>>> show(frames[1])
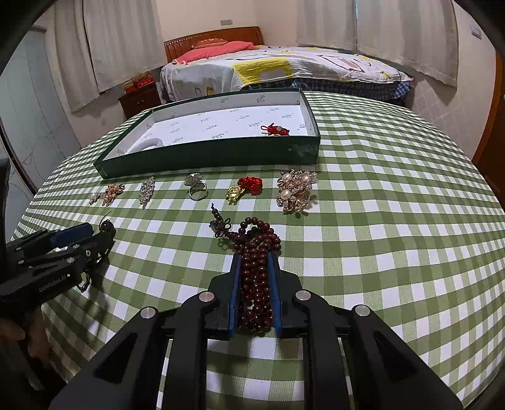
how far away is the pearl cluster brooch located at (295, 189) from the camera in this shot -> About 6.3 in.
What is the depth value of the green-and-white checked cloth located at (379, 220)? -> About 5.7 in.
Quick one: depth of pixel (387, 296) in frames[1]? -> About 4.0 in.
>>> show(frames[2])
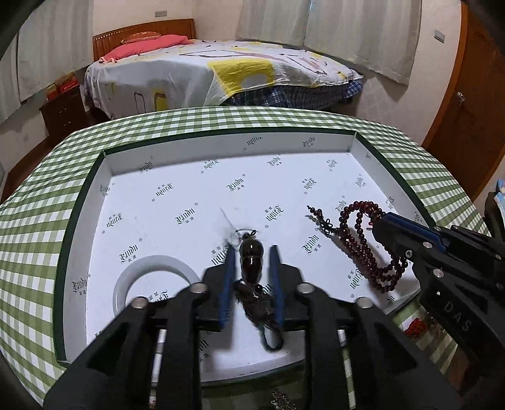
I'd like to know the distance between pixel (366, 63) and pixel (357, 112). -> About 17.9 in.
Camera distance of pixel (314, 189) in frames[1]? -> About 7.0 in.
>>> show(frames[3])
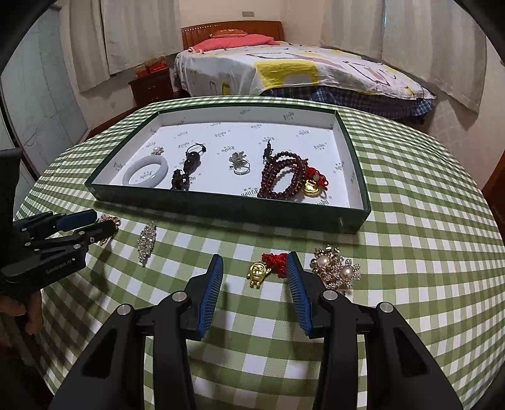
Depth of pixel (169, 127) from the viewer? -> About 12.5 in.
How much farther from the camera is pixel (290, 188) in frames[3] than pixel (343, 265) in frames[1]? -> 2.1 in.
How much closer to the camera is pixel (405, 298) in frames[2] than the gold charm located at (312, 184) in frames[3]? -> 2.9 in.
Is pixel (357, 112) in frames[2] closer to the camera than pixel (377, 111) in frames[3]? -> No.
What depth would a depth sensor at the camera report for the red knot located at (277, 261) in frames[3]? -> About 5.4 in.
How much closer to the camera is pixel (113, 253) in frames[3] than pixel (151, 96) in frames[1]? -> 58.3 in.
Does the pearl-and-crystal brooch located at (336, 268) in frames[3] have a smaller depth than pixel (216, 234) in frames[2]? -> Yes.
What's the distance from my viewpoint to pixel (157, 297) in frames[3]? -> About 5.2 in.
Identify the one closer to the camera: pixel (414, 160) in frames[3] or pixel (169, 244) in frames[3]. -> Pixel (169, 244) in frames[3].
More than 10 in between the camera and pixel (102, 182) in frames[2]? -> No.
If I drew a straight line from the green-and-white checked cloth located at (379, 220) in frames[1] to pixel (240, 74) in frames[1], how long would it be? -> About 22.7 in.
